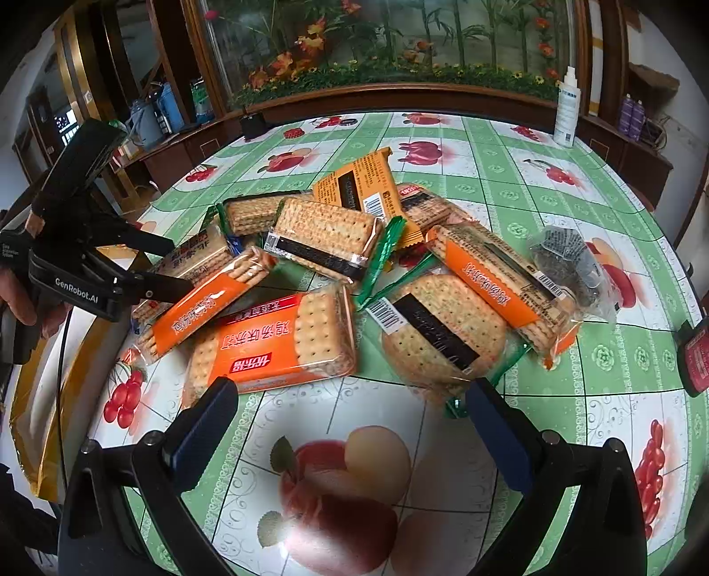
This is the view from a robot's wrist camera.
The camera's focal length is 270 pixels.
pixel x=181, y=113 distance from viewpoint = 102 cm.
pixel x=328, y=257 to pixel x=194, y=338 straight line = 10 cm.
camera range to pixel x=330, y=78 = 91 cm.
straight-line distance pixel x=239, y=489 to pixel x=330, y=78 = 135 cm.
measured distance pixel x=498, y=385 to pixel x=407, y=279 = 9 cm.
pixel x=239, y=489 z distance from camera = 11 cm.
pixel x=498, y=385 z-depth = 13 cm.
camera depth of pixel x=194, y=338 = 16 cm.
